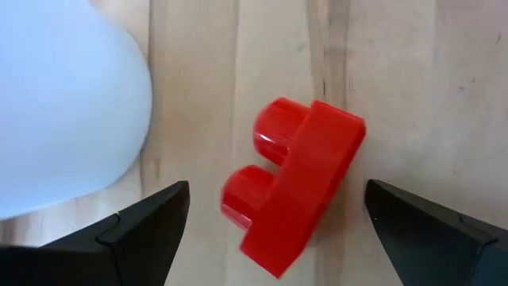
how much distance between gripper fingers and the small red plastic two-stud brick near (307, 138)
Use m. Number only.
0.030
